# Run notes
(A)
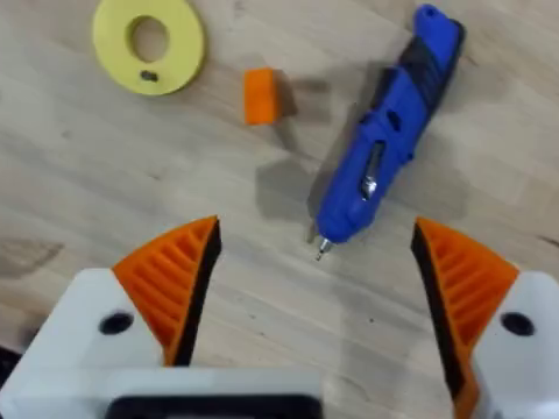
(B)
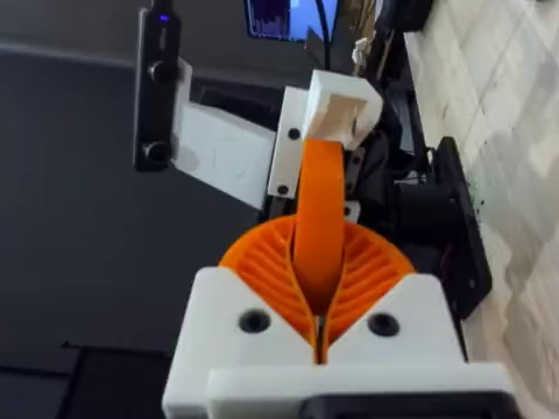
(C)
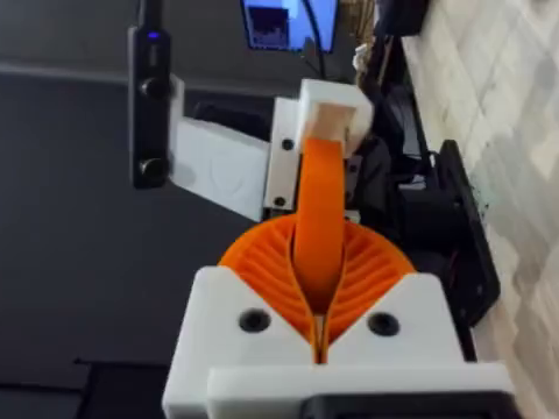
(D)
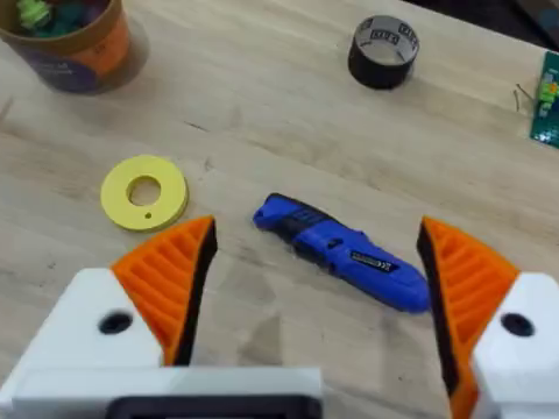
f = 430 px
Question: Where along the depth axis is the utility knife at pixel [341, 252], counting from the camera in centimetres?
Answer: Approx. 43.1 centimetres.

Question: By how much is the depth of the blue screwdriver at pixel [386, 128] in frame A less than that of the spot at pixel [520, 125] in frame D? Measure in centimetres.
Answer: 21.3 centimetres.

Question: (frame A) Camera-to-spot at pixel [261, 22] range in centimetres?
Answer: Approx. 35.6 centimetres.

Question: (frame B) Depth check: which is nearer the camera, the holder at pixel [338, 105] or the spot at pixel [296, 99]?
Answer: The holder at pixel [338, 105].

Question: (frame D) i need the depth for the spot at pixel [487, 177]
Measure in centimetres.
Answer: Approx. 51.6 centimetres.

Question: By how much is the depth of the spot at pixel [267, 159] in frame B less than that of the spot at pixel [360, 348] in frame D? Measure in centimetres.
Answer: 13.1 centimetres.

